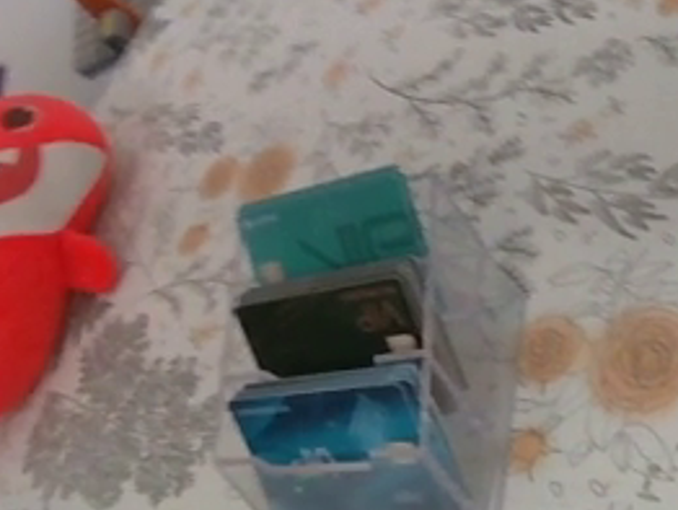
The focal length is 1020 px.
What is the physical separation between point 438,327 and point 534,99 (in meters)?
0.140

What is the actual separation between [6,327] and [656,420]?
1.240 feet

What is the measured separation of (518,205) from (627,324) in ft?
0.265

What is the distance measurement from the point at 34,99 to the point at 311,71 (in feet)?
0.580

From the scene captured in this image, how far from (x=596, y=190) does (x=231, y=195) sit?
0.233 m

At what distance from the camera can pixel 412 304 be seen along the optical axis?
36.0 cm

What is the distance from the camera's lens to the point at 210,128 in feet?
2.021

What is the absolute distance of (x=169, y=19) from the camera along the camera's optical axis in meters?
0.726

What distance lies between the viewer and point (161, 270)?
577 millimetres

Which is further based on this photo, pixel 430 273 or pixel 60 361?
pixel 60 361

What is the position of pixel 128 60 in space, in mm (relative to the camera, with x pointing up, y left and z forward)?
(139, 150, 734)

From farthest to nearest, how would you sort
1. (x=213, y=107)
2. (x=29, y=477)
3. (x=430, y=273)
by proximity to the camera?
(x=213, y=107)
(x=29, y=477)
(x=430, y=273)

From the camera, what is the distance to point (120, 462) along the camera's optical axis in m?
0.520

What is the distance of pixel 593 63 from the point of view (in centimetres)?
43.2

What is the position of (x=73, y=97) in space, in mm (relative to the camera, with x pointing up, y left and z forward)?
(125, 208, 815)

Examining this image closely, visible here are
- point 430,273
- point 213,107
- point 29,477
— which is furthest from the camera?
point 213,107

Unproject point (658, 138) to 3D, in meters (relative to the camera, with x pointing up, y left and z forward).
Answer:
(0.046, -0.125, 0.390)

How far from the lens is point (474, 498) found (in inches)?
13.92

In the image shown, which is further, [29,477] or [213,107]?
[213,107]

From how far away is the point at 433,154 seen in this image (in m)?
0.472

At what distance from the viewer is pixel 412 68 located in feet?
1.684

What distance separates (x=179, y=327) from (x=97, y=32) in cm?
37.0
